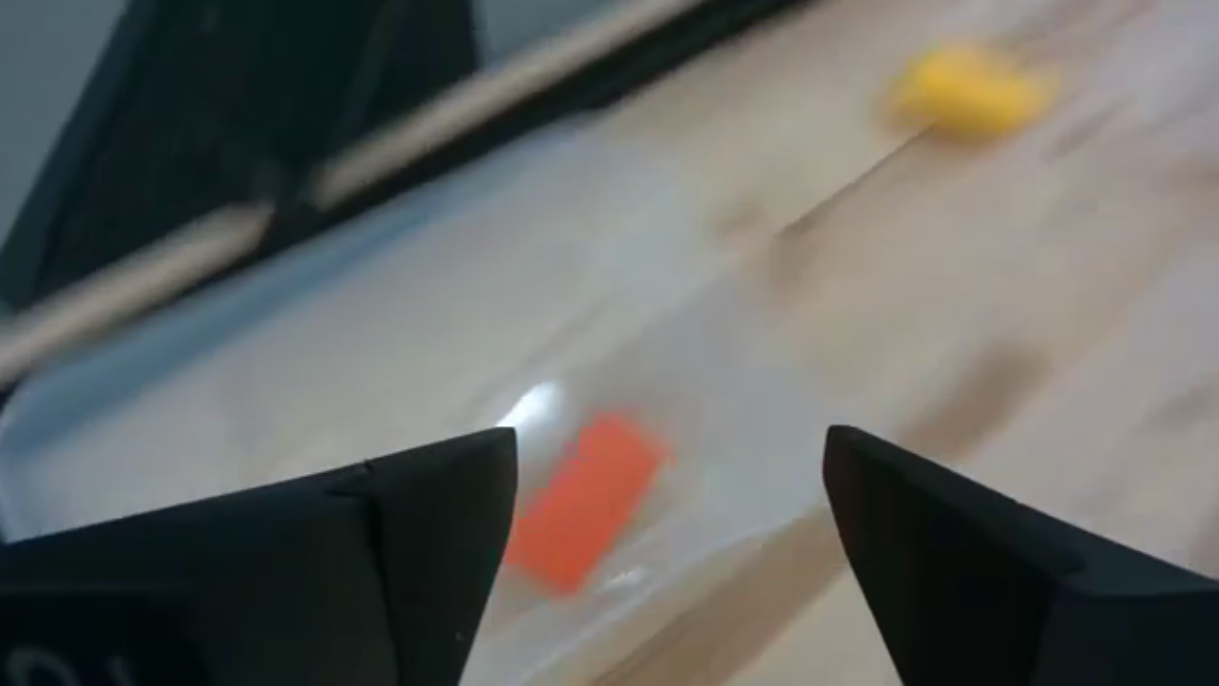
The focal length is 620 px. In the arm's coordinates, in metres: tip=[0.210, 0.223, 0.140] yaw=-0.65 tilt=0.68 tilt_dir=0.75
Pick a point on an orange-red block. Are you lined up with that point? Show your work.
Orange-red block: at (589, 500)
Going straight down, the gripper lands at: (599, 506)
Gap right in the picture ≈ -0.004 m
Gap up in the picture ≈ 0.002 m
Picture right, in the arm's axes = (cos(yaw), sin(yaw)) = (cos(-0.65), sin(-0.65)) = (0.796, -0.605)
Picture up, in the arm's axes = (-sin(yaw), cos(yaw)) = (0.605, 0.796)
Move = gap right · picture right + gap up · picture up = -0.004 · (0.796, -0.605) + 0.002 · (0.605, 0.796) = (-0.002, 0.004) m
New position = tip + move = (0.210, 0.223) + (-0.002, 0.004) = (0.208, 0.227) m
Length of the move = √((-0.002)² + 0.004²) = 0.004 m
Lined up (within 0.02 m)? 0.004 < 0.02, so yes
